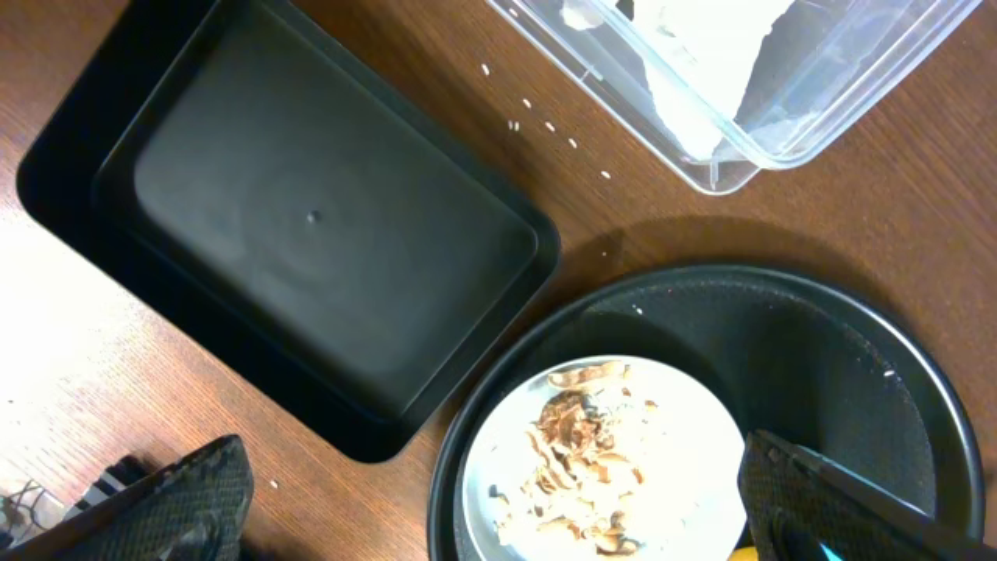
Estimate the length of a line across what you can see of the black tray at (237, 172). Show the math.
True size ≈ 28.0 cm
Opposite edges: (94, 60), (482, 353)
Apparent size = √((482 − 94)² + (353 − 60)²) = 486 px
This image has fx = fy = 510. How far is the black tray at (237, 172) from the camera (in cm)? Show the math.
Distance = focal length × true size / apparent size = 510 × 28.0 / 486 = 29.4 cm
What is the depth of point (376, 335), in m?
0.337
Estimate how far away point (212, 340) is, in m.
0.311
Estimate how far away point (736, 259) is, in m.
0.330
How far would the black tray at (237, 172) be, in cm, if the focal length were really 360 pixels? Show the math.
Distance = focal length × true size / apparent size = 360 × 28.0 / 486 = 20.7 cm
